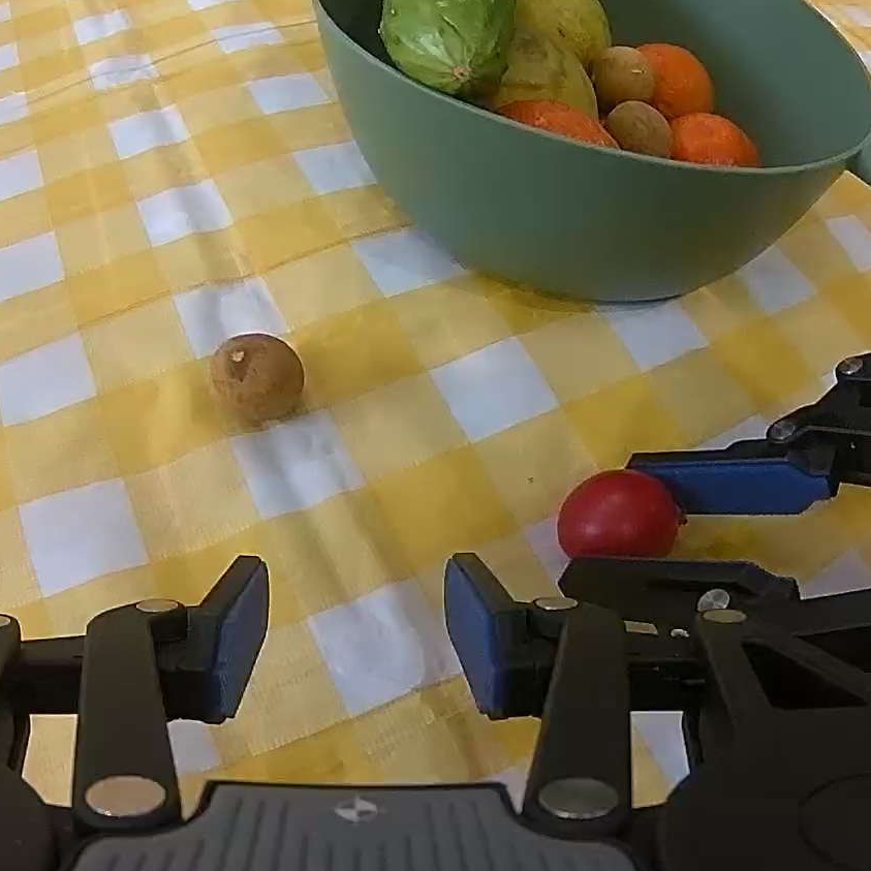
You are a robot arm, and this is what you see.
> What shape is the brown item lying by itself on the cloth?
Round, like a small ball
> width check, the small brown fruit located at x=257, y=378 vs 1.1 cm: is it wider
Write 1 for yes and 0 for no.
1
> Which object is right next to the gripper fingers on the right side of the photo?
A red, round item is next to those gripper fingers.
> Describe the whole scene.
A table is covered with a checked cloth in yellow and white, and a green bowl holding assorted fruit or vegetables stands towards the back. A small brown round item lies on the cloth, and a red one sits by the blue-padded fingers of a second gripper. The black gripper in the foreground is open and empty.
